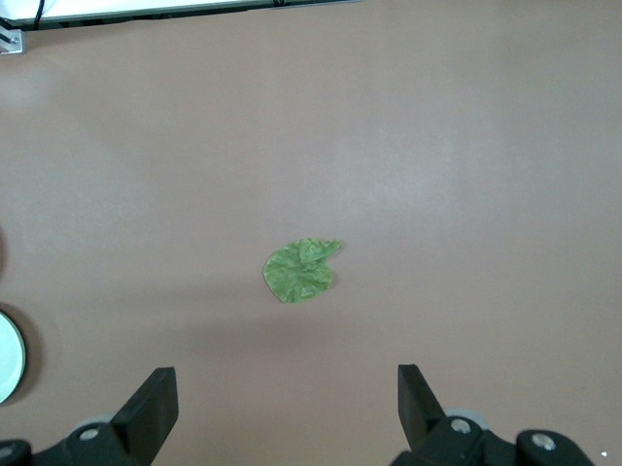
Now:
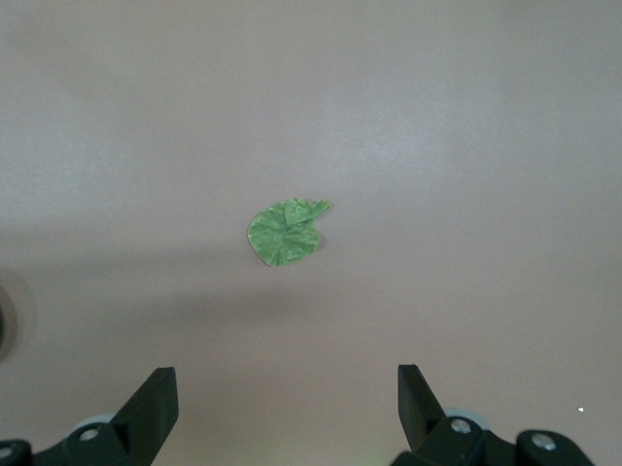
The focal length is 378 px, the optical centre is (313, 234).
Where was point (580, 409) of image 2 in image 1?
[603, 453]
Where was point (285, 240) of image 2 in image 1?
[299, 278]
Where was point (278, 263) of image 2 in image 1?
[292, 300]
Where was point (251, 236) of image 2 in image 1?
[266, 274]
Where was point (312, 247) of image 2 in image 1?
[325, 284]
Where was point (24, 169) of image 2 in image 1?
[58, 211]
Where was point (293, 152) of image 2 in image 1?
[307, 195]
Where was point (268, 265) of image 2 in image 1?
[283, 302]
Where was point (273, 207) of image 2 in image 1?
[288, 246]
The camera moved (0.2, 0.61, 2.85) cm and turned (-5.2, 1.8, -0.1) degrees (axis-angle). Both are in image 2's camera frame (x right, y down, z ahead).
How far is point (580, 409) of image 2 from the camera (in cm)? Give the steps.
Same point in image 1: (603, 453)
Lens distortion: small
Without the rotation = (603, 453) rotated by (5.2, -1.8, 0.1) degrees = (572, 406)
Shift in x = 572 - 580 = -8 px, too small to triangulate
Depth by eye ≈ 64.8 cm
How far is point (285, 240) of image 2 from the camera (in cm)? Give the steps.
Same point in image 1: (299, 278)
Lens distortion: small
Without the rotation = (299, 278) rotated by (5.2, -1.8, 0.1) degrees = (287, 244)
Shift in y = 244 - 240 = 4 px, too small to triangulate
Depth by eye ≈ 62.3 cm
